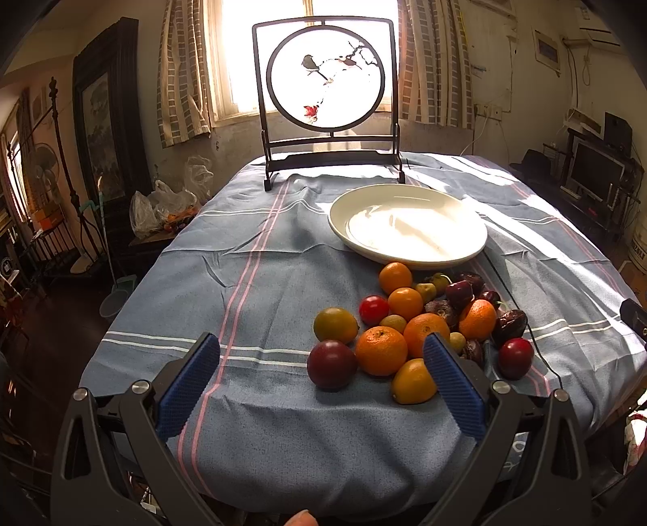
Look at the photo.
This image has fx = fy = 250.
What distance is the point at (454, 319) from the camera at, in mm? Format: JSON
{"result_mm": 220}
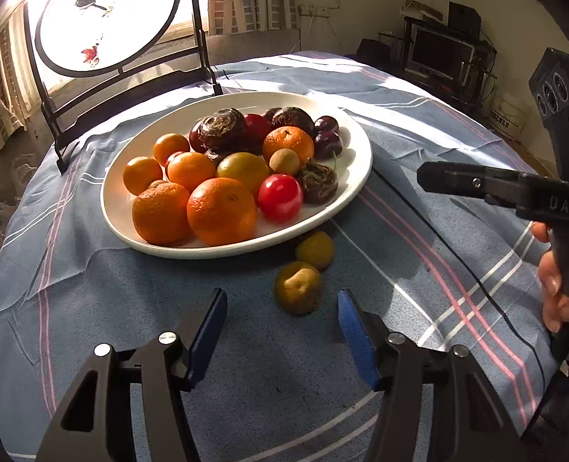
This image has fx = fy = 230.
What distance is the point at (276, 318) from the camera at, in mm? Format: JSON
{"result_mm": 128}
